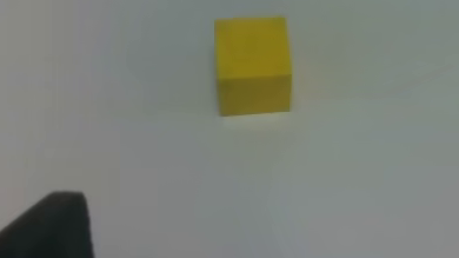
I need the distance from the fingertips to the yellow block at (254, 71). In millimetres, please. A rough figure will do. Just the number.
256
